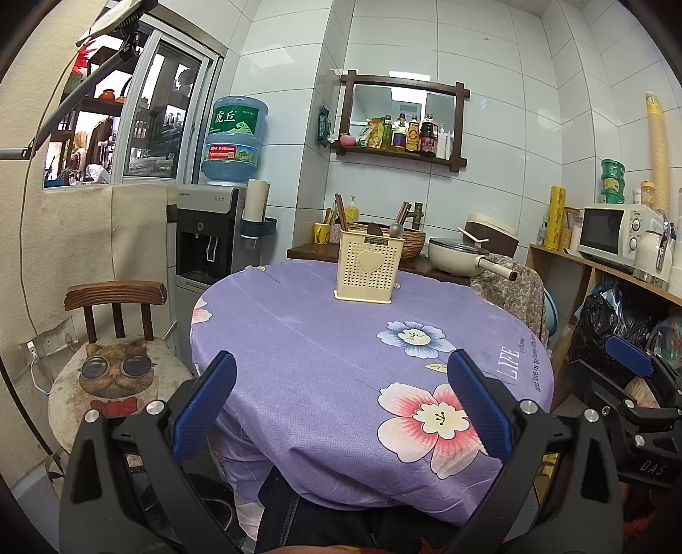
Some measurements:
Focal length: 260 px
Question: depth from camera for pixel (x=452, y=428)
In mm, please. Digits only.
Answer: 229

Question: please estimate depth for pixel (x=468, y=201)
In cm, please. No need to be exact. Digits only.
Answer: 133

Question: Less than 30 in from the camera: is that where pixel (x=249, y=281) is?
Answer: Yes.

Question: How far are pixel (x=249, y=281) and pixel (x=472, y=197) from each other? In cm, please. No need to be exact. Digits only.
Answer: 128

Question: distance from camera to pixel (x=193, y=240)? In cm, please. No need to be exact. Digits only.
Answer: 100

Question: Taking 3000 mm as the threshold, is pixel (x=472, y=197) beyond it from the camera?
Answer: No.

